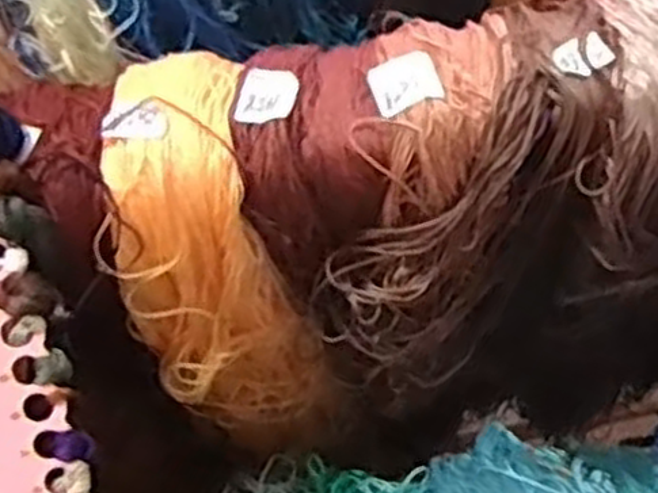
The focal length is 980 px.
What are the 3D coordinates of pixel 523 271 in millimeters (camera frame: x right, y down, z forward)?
(99, 13, 490)

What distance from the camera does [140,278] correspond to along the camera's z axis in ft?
1.42

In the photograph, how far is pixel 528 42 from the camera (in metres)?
0.43

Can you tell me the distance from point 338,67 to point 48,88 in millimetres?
123

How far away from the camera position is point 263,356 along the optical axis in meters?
0.52

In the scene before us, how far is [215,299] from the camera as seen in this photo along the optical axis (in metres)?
0.45

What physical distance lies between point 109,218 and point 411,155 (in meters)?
0.13

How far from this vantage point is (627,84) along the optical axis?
0.41 meters

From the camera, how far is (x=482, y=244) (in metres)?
0.46

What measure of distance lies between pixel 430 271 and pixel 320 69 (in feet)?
0.34

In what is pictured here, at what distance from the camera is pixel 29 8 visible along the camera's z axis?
56.5 centimetres

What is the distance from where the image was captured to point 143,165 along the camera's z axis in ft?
1.36

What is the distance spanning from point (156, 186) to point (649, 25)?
0.727 feet

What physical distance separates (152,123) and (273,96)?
50mm

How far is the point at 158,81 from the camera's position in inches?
17.02

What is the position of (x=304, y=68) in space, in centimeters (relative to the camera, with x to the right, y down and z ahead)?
(-0.9, -7.5, 42.7)

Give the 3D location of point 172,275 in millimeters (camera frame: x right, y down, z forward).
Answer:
(-66, 13, 436)
